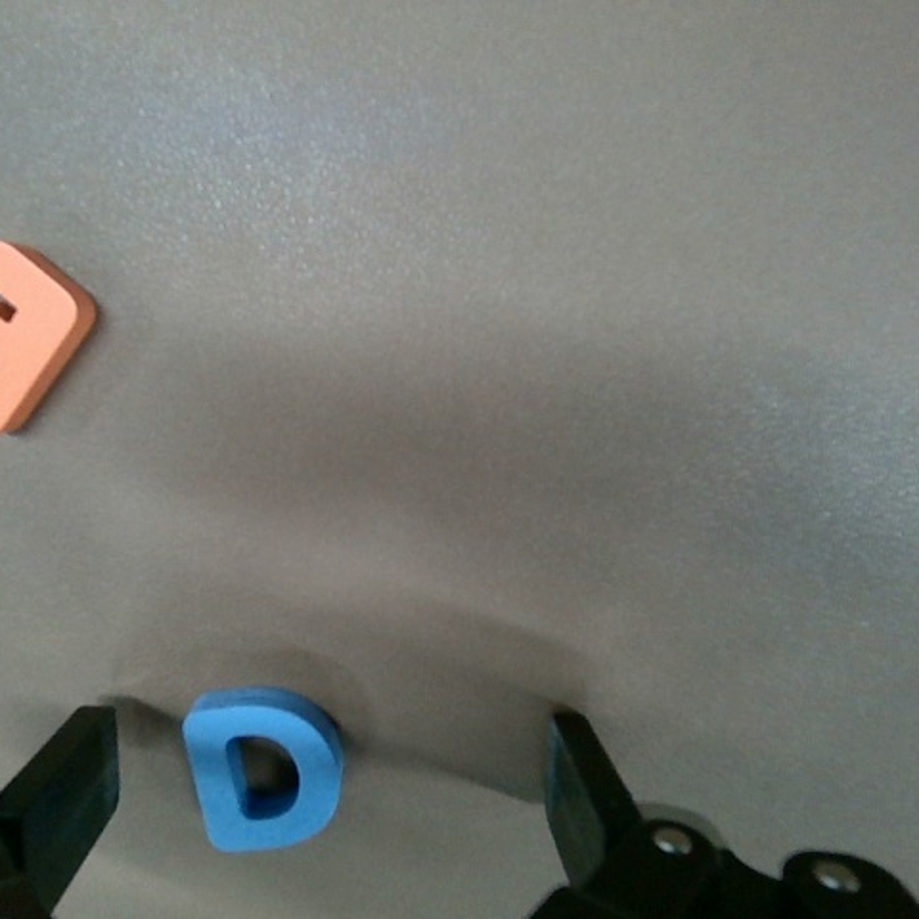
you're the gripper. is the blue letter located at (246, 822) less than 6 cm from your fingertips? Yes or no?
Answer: yes
